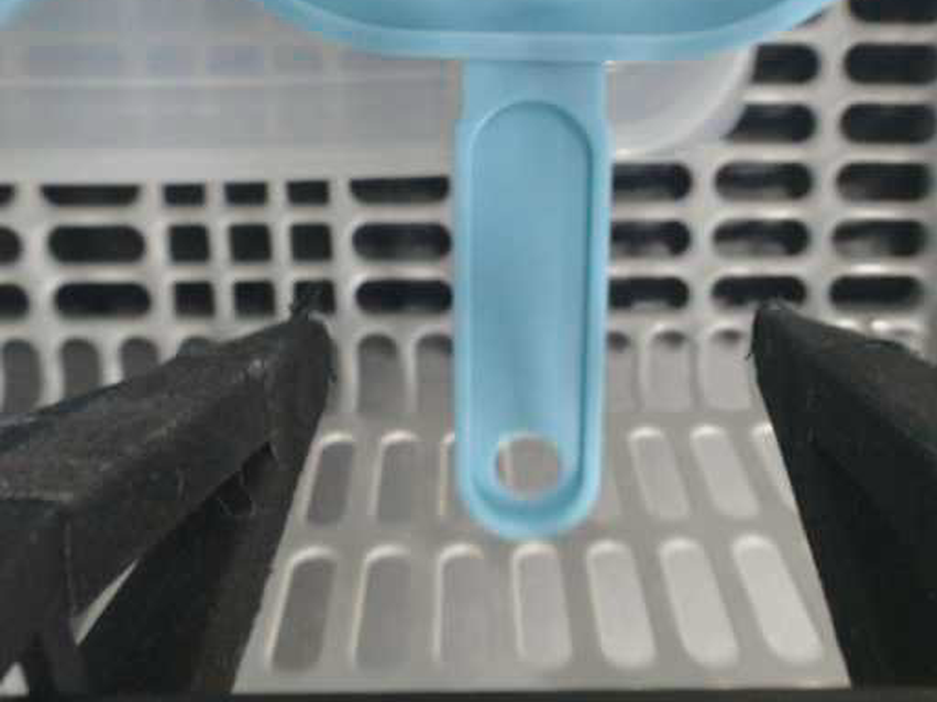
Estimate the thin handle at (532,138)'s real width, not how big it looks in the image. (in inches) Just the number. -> 1.0
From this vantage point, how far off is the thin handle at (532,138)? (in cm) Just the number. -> 18.7
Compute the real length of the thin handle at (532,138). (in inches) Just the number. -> 3.2
